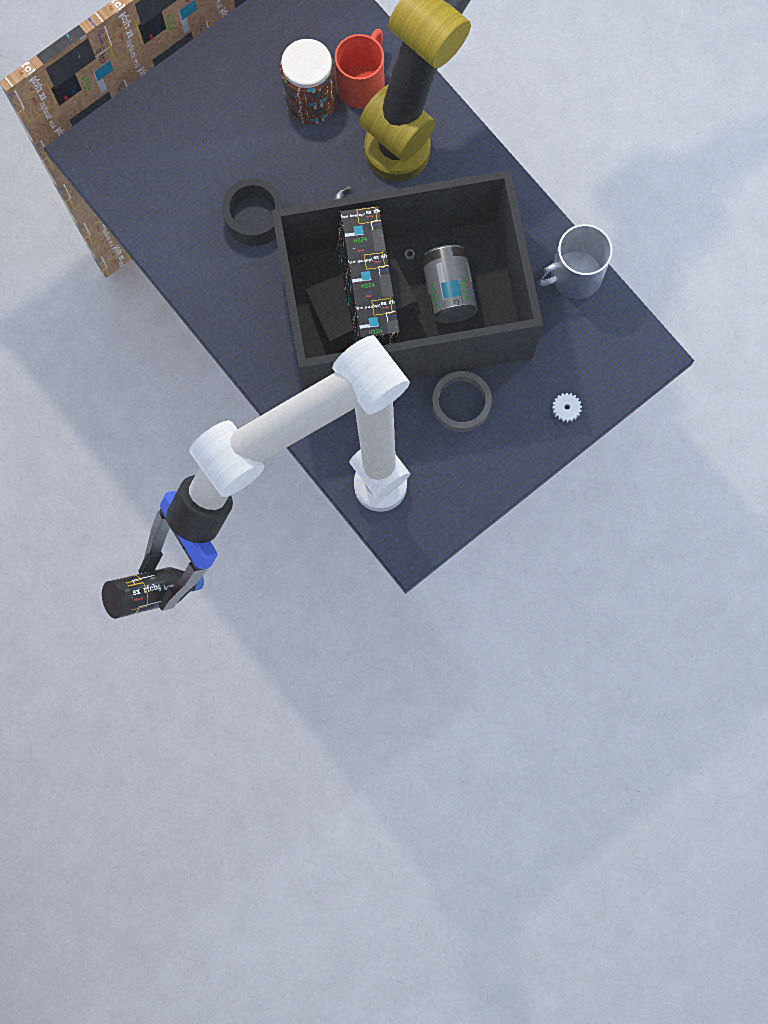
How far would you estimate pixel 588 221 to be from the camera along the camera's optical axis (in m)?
3.142

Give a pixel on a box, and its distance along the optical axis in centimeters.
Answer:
(367,275), 228.1 centimeters

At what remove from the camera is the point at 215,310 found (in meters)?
2.472

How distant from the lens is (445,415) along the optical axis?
2.408 m

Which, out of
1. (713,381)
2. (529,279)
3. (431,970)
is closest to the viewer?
(529,279)

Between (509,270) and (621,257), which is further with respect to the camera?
(621,257)

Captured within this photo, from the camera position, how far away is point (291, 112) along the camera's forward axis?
252.0cm

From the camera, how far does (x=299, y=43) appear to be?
2.416m

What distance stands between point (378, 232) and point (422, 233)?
0.704 ft

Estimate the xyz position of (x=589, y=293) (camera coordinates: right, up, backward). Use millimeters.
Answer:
(339, 360, -2455)

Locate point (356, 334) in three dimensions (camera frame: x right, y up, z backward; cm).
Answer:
(-4.3, 27.7, -232.7)

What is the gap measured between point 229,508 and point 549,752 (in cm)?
124.3

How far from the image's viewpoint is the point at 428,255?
2420 millimetres

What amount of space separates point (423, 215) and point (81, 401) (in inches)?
38.54

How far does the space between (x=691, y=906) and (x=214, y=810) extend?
36.91 inches

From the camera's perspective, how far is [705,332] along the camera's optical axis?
3.090 meters

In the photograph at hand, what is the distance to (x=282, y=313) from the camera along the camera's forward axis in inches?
97.25

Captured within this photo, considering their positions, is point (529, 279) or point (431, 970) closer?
point (529, 279)
